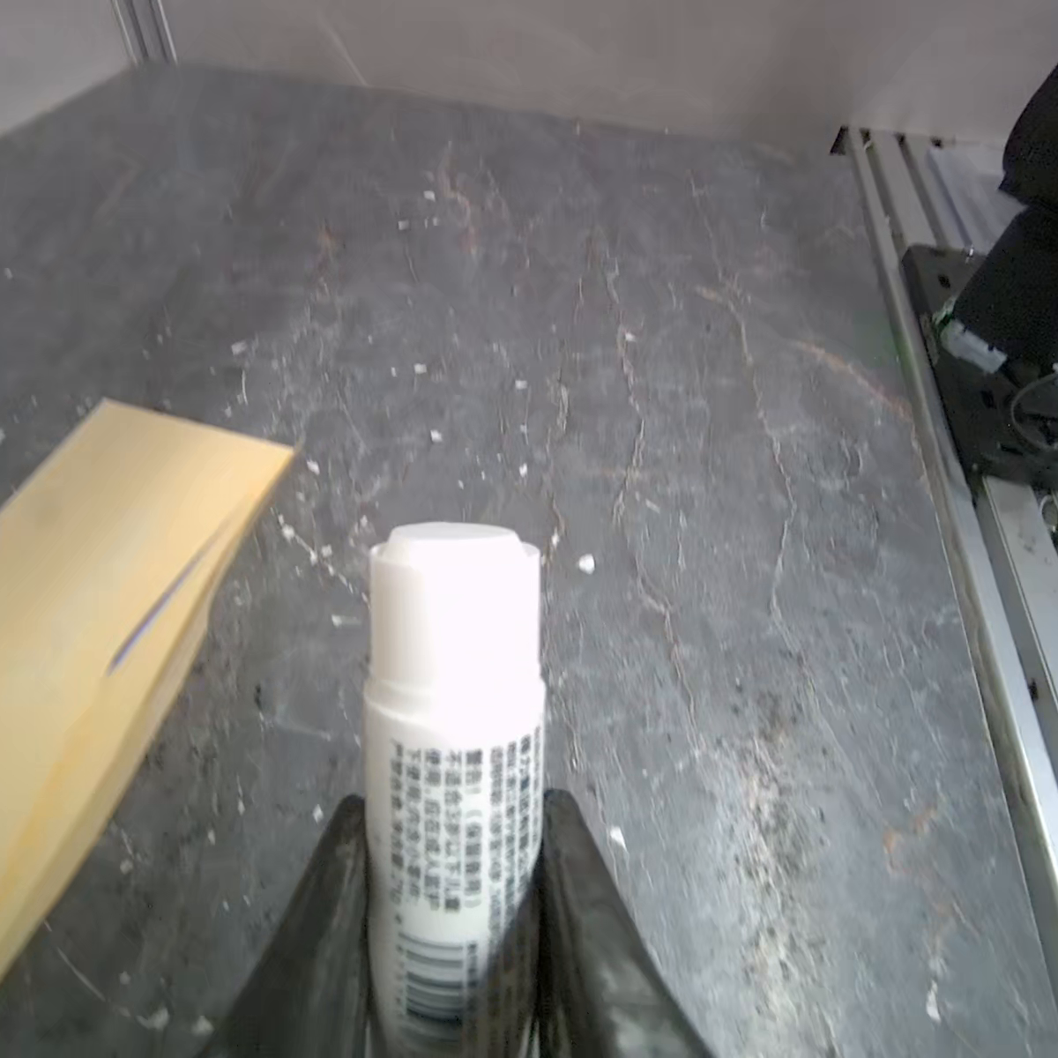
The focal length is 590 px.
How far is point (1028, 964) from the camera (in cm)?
17.2
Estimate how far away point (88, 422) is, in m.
0.30
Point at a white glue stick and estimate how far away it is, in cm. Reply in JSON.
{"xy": [455, 692], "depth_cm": 7.2}
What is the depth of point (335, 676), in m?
0.22
